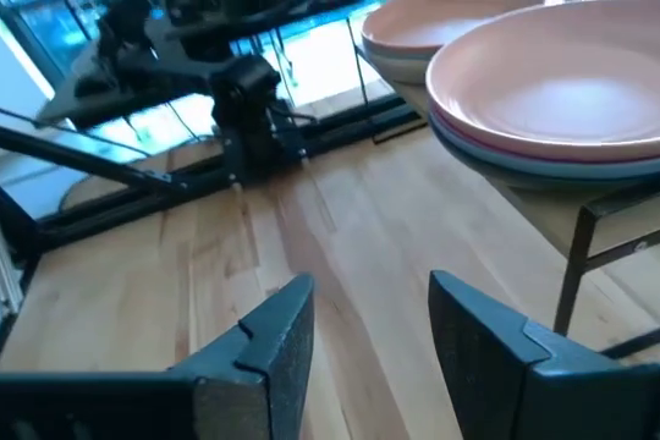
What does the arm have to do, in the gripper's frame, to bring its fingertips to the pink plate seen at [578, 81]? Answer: Right: 17 centimetres / up: 5 centimetres / forward: 21 centimetres
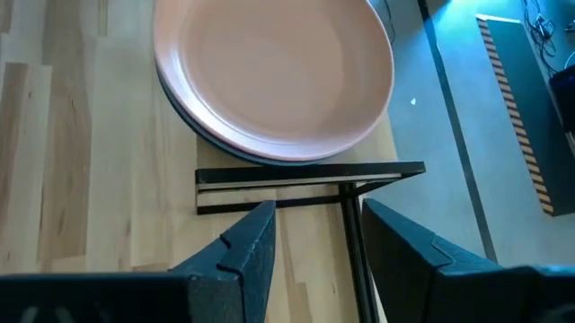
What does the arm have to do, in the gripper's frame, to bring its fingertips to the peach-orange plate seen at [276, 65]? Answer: Left: 3 centimetres / up: 5 centimetres / forward: 17 centimetres
